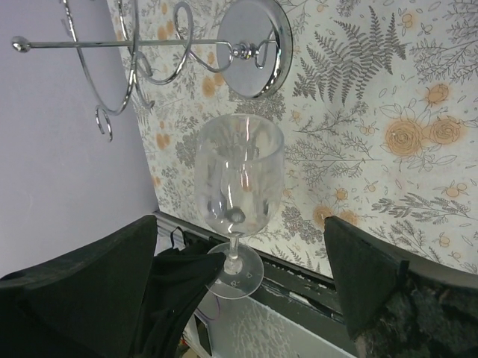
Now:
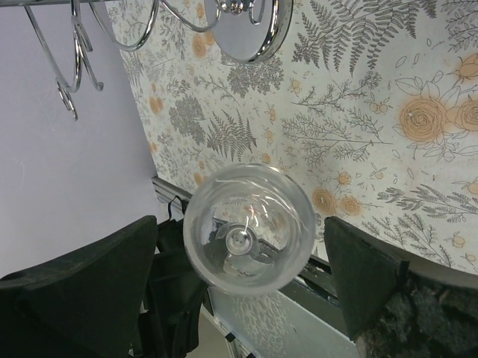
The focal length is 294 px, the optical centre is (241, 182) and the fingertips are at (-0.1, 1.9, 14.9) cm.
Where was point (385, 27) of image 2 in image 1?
[368, 67]
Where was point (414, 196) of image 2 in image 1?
[403, 204]
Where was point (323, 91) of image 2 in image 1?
[320, 119]
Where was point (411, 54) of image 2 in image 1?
[390, 86]
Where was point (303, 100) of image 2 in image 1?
[303, 128]
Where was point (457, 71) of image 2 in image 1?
[426, 98]
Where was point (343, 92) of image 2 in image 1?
[337, 119]
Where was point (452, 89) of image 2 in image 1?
[425, 112]
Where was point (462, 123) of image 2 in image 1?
[435, 138]
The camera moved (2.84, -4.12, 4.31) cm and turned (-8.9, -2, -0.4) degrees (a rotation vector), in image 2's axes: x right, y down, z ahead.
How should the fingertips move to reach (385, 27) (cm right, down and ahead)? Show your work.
Match in image 1: (368, 67)
Lens distortion: small
Without the rotation = (368, 67) rotated by (8.9, 2, 0.4) degrees = (392, 9)
Disparity in y = 9 - 27 = -18 px
Pixels from centre = 9 - 182 = -173 px
Depth = (focal length × move down - pixels from centre × move ahead) / disparity = (294 × (-4.12) - (-173) × 4.31) / (-18) = (-1211.28 - (-745.63)) / (-18) = -465.65 / (-18) = 25.9 cm
Right of the camera ≈ 12.9 cm
Down from the camera ≈ -13.9 cm
Offset = (right, down, depth) - fingertips = (12.9, -13.9, 25.9) - (-0.1, 1.9, 14.9) = (13.0, -15.8, 11.0) cm
Would the fingertips close on that exact spot? no
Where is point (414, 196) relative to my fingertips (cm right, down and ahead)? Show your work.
Match in image 1: (403, 204)
Lens distortion: small
Without the rotation = (403, 204) rotated by (8.9, 2, 0.4) degrees = (417, 159)
Disparity in y = 159 - 196 = -37 px
Pixels from centre = 159 - 182 = -23 px
Depth = (focal length × move down - pixels from centre × move ahead) / disparity = (294 × (-4.12) - (-23) × 4.31) / (-37) = (-1211.28 - (-99.13)) / (-37) = -1112.15 / (-37) = 30.1 cm
Right of the camera ≈ 18.0 cm
Down from the camera ≈ 1.5 cm
Offset = (right, down, depth) - fingertips = (18.0, 1.5, 30.1) - (-0.1, 1.9, 14.9) = (18.1, -0.4, 15.2) cm
Would the fingertips close on that exact spot? no
